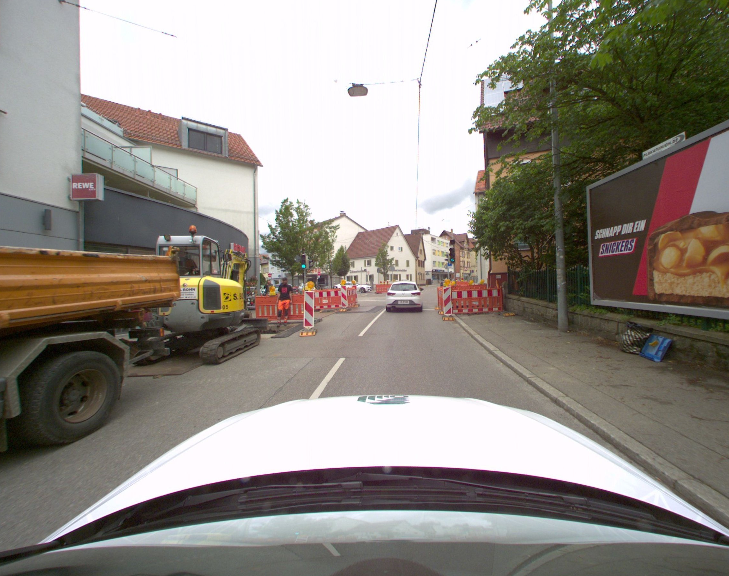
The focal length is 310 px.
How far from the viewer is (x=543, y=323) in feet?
30.9

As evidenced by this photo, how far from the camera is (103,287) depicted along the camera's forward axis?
3.57 meters

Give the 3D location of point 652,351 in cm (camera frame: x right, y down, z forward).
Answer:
(509, 110, 532)

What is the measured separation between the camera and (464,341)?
7.70 m

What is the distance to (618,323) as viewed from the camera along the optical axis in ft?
20.7

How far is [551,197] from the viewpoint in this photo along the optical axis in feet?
27.9

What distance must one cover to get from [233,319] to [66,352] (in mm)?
3469

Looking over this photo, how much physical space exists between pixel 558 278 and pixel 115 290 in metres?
8.96

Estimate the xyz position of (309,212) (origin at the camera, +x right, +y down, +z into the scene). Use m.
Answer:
(-4.31, -5.85, 24.56)

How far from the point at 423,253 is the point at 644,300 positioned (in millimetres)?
63331

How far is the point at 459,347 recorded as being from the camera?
7.02 meters

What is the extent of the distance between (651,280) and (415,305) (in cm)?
890

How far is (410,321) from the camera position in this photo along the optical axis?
11.4 meters

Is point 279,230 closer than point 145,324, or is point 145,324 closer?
point 145,324

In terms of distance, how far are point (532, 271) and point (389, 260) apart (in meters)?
37.3

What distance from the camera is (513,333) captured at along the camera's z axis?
8.13 metres

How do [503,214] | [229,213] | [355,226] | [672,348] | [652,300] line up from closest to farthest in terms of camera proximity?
[672,348] → [652,300] → [503,214] → [229,213] → [355,226]

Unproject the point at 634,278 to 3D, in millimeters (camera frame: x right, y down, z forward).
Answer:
(5258, -186, 5824)

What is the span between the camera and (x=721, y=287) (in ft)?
14.0

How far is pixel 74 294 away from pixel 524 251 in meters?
14.6

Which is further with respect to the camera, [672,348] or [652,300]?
[652,300]

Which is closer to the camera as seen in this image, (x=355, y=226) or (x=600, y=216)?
(x=600, y=216)

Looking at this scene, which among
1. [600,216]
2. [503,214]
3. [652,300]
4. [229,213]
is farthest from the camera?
[229,213]
